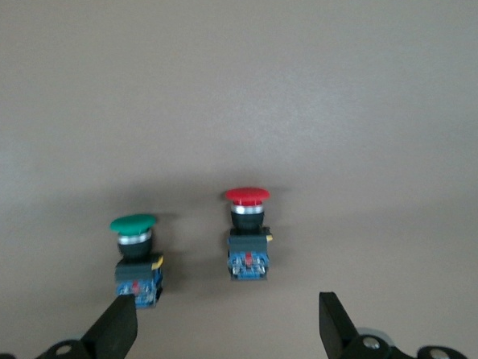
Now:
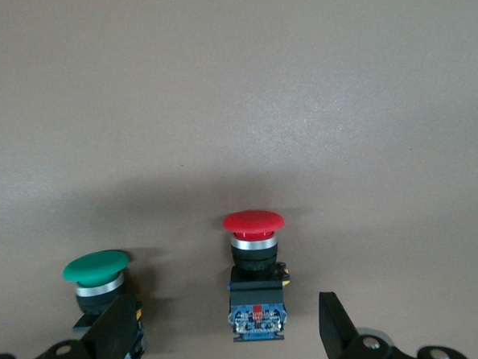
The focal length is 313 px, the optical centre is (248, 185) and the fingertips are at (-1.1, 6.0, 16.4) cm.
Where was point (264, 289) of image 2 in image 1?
[253, 242]
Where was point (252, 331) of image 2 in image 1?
[244, 273]
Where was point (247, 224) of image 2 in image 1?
[242, 195]
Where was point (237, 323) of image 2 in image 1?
[234, 267]
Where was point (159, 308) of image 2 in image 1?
[176, 258]
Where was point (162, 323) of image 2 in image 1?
[178, 268]
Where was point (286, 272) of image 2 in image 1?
[270, 232]
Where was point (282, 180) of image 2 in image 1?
[270, 167]
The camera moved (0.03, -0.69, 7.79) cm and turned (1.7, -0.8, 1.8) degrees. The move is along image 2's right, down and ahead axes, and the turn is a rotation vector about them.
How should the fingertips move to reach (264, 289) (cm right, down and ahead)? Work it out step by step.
In image 1: (253, 242)
Lens distortion: small
Corrected for the turn = (253, 242) rotated by (-1.7, 0.8, -1.8) degrees = (259, 251)
Parallax in y = 251 - 289 = -38 px
Pixels from centre = 251 - 185 = 66 px
Depth = (focal length · move down - pixels from centre · move ahead) / parallax = (313 · (-0.69) - 66 · 7.79) / (-38) = (-215.97 - 514.14) / (-38) = -730.11 / (-38) = 19.2 cm
Right of the camera = (x - centre x) · depth / focal length = (264 - 248) · 19.2 / 313 = 1.0 cm
Down from the camera = (y - centre y) · depth / focal length = (289 - 185) · 19.2 / 313 = 6.4 cm
From the fingertips = (right, down, depth) - fingertips = (1.0, 6.4, 19.2) - (-1.1, 6.0, 16.4) = (2.1, 0.4, 2.8) cm
Between the fingers? no
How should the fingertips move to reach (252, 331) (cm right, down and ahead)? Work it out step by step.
In image 1: (244, 273)
Lens distortion: small
Corrected for the turn = (244, 273) rotated by (-1.7, 0.8, -1.8) degrees = (251, 283)
Parallax in y = 283 - 331 = -48 px
Pixels from centre = 283 - 185 = 98 px
Depth = (focal length · move down - pixels from centre · move ahead) / parallax = (313 · (-0.69) - 98 · 7.79) / (-48) = (-215.97 - 763.42) / (-48) = -979.39 / (-48) = 20.4 cm
Right of the camera = (x - centre x) · depth / focal length = (252 - 248) · 20.4 / 313 = 0.3 cm
Down from the camera = (y - centre y) · depth / focal length = (331 - 185) · 20.4 / 313 = 9.5 cm
From the fingertips = (right, down, depth) - fingertips = (0.3, 9.5, 20.4) - (-1.1, 6.0, 16.4) = (1.4, 3.5, 4.0) cm
Between the fingers? no
